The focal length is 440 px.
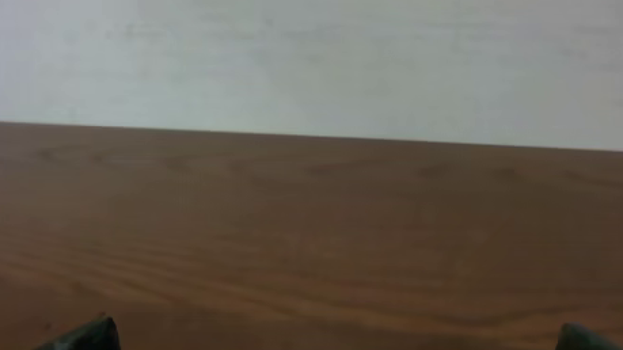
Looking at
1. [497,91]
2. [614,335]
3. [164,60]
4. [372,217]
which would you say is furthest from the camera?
[164,60]

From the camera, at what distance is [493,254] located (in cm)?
38.2

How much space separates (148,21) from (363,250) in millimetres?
450

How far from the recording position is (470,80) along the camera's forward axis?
555 mm

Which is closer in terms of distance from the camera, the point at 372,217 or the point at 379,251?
the point at 379,251

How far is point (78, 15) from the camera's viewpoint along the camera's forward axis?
0.647 meters

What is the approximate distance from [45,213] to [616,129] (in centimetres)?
68.3

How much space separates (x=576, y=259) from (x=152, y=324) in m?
0.354

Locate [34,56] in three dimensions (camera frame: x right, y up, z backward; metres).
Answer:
(-0.417, 0.179, -0.694)

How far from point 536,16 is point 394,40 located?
16.7cm

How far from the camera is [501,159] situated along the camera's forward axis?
0.546 meters

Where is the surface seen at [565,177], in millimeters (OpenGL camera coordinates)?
(297, -2, -498)

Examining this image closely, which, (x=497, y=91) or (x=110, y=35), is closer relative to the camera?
(x=497, y=91)

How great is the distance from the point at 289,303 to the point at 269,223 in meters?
0.117

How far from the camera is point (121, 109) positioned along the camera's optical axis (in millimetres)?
697

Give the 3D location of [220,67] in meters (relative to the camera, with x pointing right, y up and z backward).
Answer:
(-0.125, 0.149, -0.627)

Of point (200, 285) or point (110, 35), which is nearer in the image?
point (200, 285)

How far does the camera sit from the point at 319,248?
403 millimetres

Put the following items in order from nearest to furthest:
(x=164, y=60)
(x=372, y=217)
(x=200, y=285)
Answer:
1. (x=200, y=285)
2. (x=372, y=217)
3. (x=164, y=60)

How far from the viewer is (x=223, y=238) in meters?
0.428

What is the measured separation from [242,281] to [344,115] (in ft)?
1.041

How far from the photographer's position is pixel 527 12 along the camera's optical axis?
1.664ft

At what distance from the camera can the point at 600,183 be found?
0.478 m
